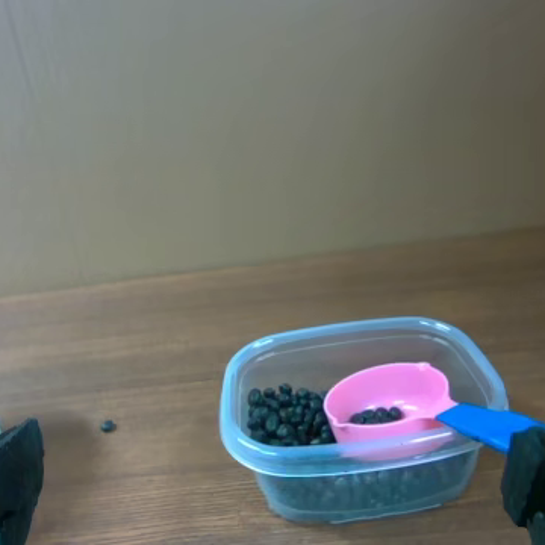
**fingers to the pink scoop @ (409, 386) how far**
24.1 centimetres

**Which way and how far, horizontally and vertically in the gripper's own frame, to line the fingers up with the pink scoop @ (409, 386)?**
right 8.2 centimetres and down 12.8 centimetres

